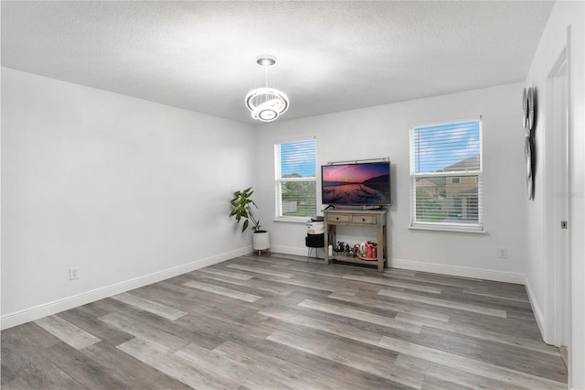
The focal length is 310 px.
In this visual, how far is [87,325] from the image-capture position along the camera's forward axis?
9.87ft

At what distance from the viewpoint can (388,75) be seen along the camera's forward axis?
3494 millimetres

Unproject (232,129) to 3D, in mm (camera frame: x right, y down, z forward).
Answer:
(-1078, -1177, 5648)

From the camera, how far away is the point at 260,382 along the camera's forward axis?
2088mm

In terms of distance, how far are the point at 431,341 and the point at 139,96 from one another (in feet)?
14.0

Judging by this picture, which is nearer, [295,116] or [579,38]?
[579,38]

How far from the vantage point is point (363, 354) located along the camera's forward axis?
2.38 m

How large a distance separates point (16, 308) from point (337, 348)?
3097 millimetres

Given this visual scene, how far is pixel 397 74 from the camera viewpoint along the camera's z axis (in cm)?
347

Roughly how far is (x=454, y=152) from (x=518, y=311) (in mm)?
2133

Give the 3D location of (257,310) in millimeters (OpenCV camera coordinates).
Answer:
(-367, 1204, 3268)

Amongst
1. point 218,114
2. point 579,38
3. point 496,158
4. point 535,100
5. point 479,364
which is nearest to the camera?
point 579,38

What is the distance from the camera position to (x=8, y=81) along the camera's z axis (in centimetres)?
302

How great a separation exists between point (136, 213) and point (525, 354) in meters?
4.30

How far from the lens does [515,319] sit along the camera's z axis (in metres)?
2.90

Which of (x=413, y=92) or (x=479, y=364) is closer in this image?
(x=479, y=364)

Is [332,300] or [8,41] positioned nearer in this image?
[8,41]

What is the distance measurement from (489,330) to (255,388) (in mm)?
2062

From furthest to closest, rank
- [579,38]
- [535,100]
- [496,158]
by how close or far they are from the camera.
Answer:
[496,158] > [535,100] > [579,38]

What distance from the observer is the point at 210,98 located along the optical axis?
423 cm

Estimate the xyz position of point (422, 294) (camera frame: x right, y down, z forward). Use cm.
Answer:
(151, 115, 363)

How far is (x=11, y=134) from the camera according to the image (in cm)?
304

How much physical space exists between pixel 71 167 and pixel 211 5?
2.56m
